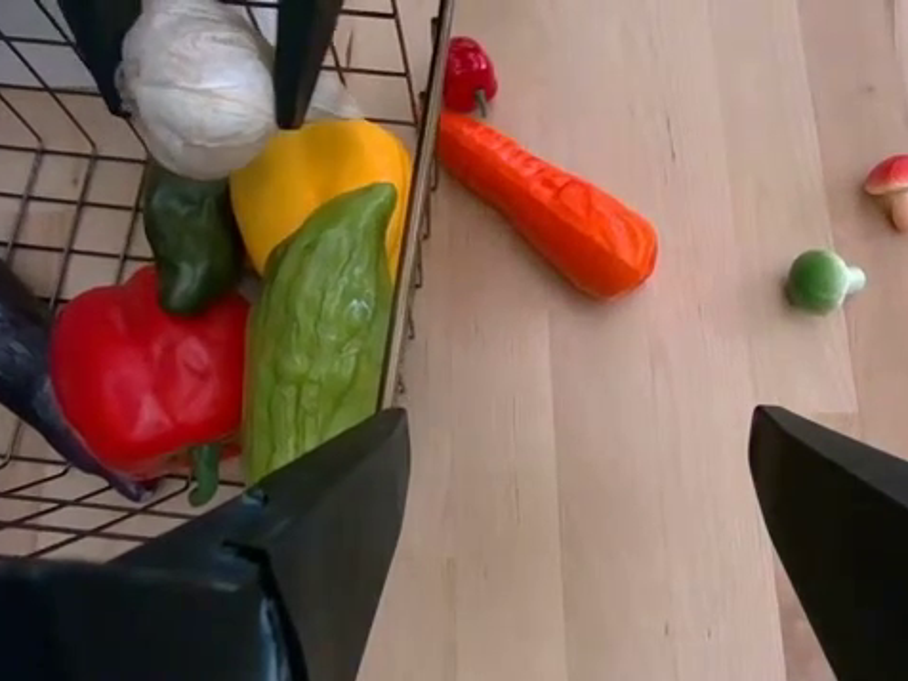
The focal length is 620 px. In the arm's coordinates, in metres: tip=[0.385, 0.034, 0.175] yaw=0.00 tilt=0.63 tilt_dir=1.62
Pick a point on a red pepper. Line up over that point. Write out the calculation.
Red pepper: pixel (147, 372)
Going straight down, the gripper lands at: (548, 490)
Offset right in the picture ≈ -0.146 m
Offset up in the picture ≈ 0.038 m
Picture right, in the arm's axes = (cos(yaw), sin(yaw)) = (cos(0.00), sin(0.00)) = (1.000, 0.000)
Picture up, in the arm's axes = (-sin(yaw), cos(yaw)) = (0.000, 1.000)
Move = offset right * picture right + offset up * picture up = -0.146 * (1.000, 0.000) + 0.038 * (0.000, 1.000) = (-0.146, 0.038) m
New position = tip + move = (0.385, 0.034) + (-0.146, 0.038) = (0.239, 0.072) m
Distance to move = sqrt((-0.146)^2 + 0.038^2) = 0.151 m
Already lined up (within 0.02 m)? 0.151 >= 0.02, so no
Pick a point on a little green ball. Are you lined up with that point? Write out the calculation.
Little green ball: pixel (823, 281)
Going straight down, the gripper lands at: (548, 490)
Offset right in the picture ≈ 0.124 m
Offset up in the picture ≈ 0.090 m
Picture right, in the arm's axes = (cos(yaw), sin(yaw)) = (cos(0.00), sin(0.00)) = (1.000, 0.000)
Picture up, in the arm's axes = (-sin(yaw), cos(yaw)) = (0.000, 1.000)
Move = offset right * picture right + offset up * picture up = 0.124 * (1.000, 0.000) + 0.090 * (0.000, 1.000) = (0.124, 0.090) m
New position = tip + move = (0.385, 0.034) + (0.124, 0.090) = (0.509, 0.124) m
Distance to move = sqrt(0.124^2 + 0.090^2) = 0.153 m
Lined up (within 0.02 m)? 0.153 >= 0.02, so no
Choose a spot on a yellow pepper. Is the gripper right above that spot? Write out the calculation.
Yellow pepper: pixel (319, 182)
Going straight down, the gripper lands at: (548, 490)
Offset right in the picture ≈ -0.088 m
Offset up in the picture ≈ 0.112 m
Picture right, in the arm's axes = (cos(yaw), sin(yaw)) = (cos(0.00), sin(0.00)) = (1.000, 0.000)
Picture up, in the arm's axes = (-sin(yaw), cos(yaw)) = (0.000, 1.000)
Move = offset right * picture right + offset up * picture up = -0.088 * (1.000, 0.000) + 0.112 * (0.000, 1.000) = (-0.088, 0.112) m
New position = tip + move = (0.385, 0.034) + (-0.088, 0.112) = (0.297, 0.146) m
Distance to move = sqrt((-0.088)^2 + 0.112^2) = 0.142 m
Lined up (within 0.02 m)? 0.142 >= 0.02, so no
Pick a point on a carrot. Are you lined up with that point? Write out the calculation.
Carrot: pixel (546, 201)
Going straight down, the gripper lands at: (548, 490)
Offset right in the picture ≈ 0.000 m
Offset up in the picture ≈ 0.127 m
Picture right, in the arm's axes = (cos(yaw), sin(yaw)) = (cos(0.00), sin(0.00)) = (1.000, 0.000)
Picture up, in the arm's axes = (-sin(yaw), cos(yaw)) = (0.000, 1.000)
Move = offset right * picture right + offset up * picture up = 0.000 * (1.000, 0.000) + 0.127 * (0.000, 1.000) = (0.000, 0.127) m
New position = tip + move = (0.385, 0.034) + (0.000, 0.127) = (0.385, 0.161) m
Distance to move = sqrt(0.000^2 + 0.127^2) = 0.127 m
Lined up (within 0.02 m)? 0.127 >= 0.02, so no
